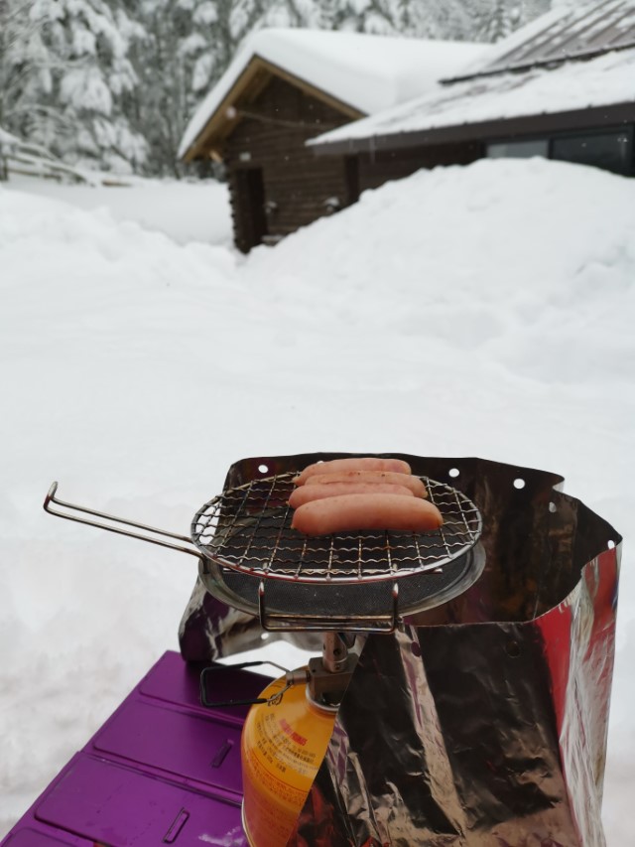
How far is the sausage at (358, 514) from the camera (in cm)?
35.6
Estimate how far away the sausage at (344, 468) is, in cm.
42.6
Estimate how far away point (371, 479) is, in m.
0.396
